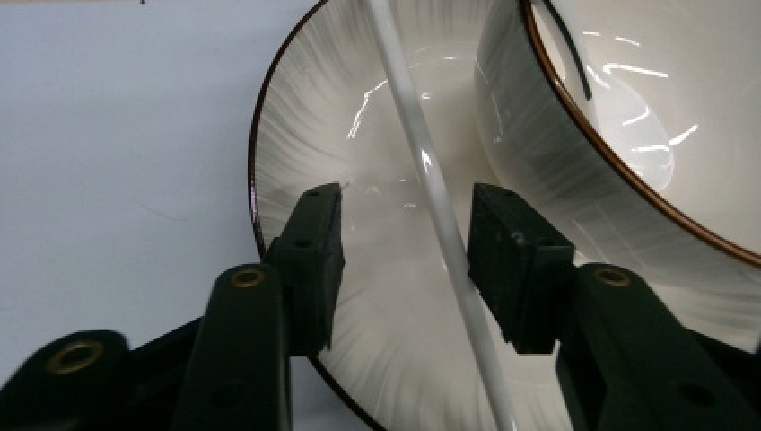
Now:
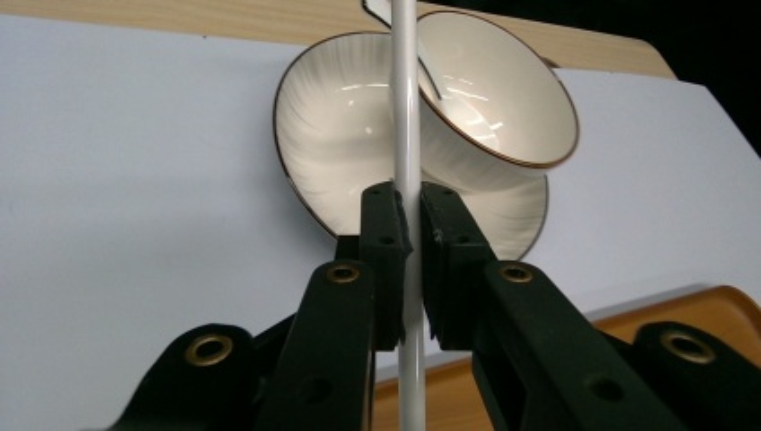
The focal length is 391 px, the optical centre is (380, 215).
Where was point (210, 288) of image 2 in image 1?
out of view
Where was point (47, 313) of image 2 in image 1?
out of view
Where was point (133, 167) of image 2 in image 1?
[11, 284]
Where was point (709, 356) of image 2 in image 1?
on the gripper
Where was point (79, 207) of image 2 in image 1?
out of view
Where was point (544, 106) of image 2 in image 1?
out of view
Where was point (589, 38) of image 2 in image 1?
out of view
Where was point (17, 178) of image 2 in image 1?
out of view
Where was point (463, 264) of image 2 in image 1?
on the gripper
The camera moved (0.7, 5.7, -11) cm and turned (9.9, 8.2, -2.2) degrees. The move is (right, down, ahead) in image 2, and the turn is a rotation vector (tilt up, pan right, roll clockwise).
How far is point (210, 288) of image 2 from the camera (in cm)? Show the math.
Match in image 1: out of view, so can't triangulate
Depth ≈ 18.6 cm
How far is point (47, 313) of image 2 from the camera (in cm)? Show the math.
Match in image 1: out of view, so can't triangulate
Depth ≈ 15.9 cm
